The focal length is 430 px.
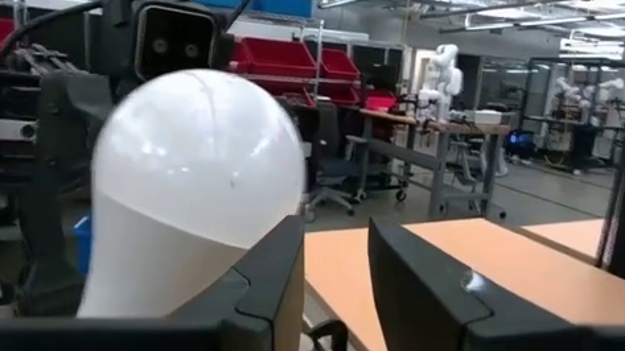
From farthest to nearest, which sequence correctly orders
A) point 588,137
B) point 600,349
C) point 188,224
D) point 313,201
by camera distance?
point 588,137 > point 313,201 > point 188,224 > point 600,349

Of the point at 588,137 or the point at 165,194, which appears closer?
the point at 165,194

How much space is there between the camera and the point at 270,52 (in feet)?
11.143

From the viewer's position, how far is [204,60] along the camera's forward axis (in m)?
0.272

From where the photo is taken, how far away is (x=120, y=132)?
0.105 m

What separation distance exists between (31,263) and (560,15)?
21.526 ft

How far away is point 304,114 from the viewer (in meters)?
0.291

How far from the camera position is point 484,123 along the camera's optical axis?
11.354ft

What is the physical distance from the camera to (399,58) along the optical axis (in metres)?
4.732

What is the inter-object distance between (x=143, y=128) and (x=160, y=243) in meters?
0.028

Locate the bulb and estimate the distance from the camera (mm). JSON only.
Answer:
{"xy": [196, 186], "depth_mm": 102}

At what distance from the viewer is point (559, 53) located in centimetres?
606.5

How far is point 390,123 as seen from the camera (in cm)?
393.7

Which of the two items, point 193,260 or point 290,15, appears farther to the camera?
point 290,15

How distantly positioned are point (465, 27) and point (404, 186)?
100.05 inches

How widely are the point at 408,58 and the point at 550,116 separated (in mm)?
2784

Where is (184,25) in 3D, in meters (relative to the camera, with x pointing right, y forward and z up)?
(-0.079, 0.257, 0.093)

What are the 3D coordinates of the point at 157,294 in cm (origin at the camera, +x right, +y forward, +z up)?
(-3.8, 10.6, -3.0)
